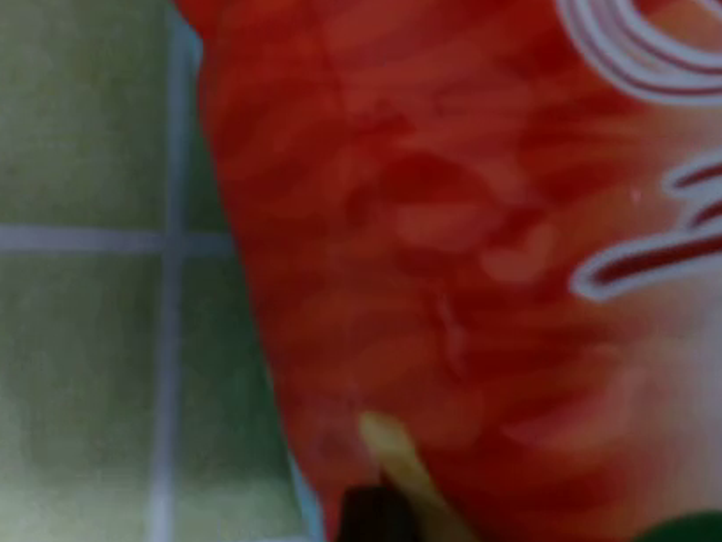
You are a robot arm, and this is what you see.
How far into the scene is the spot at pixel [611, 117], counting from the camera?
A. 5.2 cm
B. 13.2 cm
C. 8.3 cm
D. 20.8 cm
C
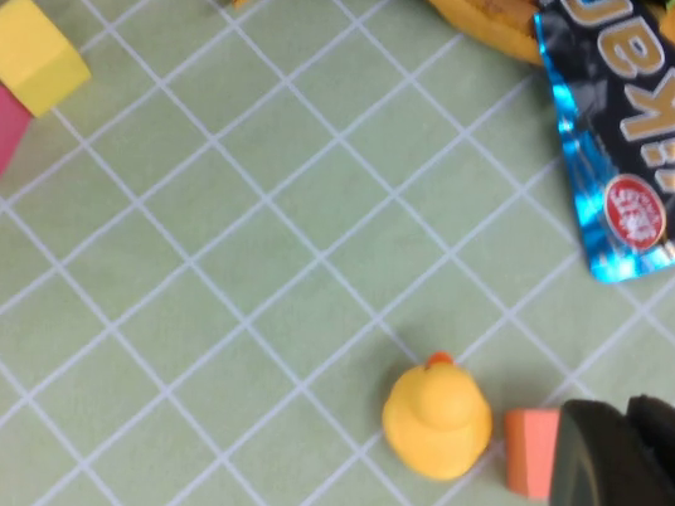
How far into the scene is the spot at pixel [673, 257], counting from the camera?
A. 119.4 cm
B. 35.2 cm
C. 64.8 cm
B
